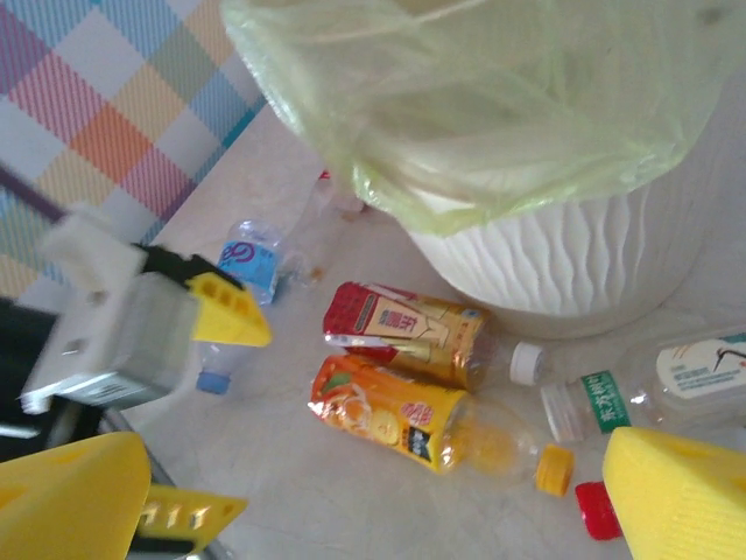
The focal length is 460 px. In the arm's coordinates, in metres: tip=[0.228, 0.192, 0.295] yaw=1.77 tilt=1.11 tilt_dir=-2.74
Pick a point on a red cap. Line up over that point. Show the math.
Red cap: at (597, 510)
Going straight down, the gripper lands at: (541, 555)
Offset right in the picture ≈ 0.041 m
Offset up in the picture ≈ 0.018 m
Picture right, in the arm's axes = (cos(yaw), sin(yaw)) = (cos(1.77), sin(1.77)) = (-0.198, 0.980)
Picture up, in the arm's axes = (-sin(yaw), cos(yaw)) = (-0.980, -0.198)
Move = offset right * picture right + offset up * picture up = 0.041 * (-0.198, 0.980) + 0.018 * (-0.980, -0.198) = (-0.026, 0.037) m
New position = tip + move = (0.228, 0.192) + (-0.026, 0.037) = (0.202, 0.229) m
Length of the move = sqrt((-0.026)^2 + 0.037^2) = 0.045 m
Lined up before the move (within 0.02 m)? 0.045 >= 0.02, so no
